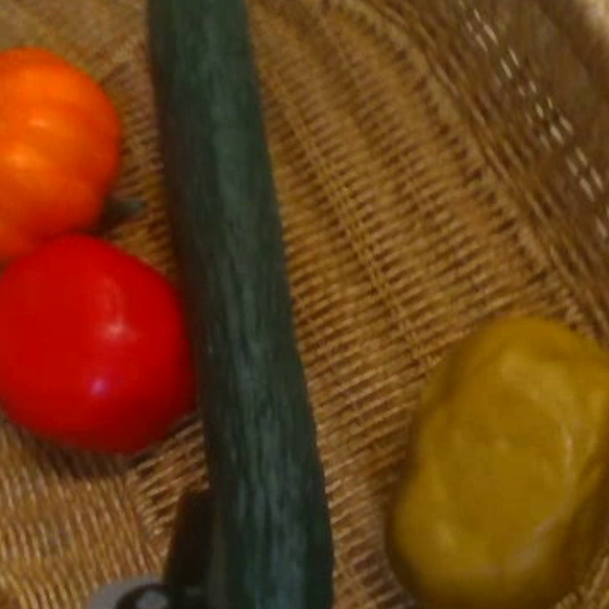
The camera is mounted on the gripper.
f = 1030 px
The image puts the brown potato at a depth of 11.2 inches.
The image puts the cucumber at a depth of 12.8 inches.
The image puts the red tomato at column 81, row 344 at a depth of 12.9 inches.
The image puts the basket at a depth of 14.0 inches.
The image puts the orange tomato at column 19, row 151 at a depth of 13.7 inches.
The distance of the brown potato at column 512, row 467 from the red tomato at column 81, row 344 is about 5.4 inches.
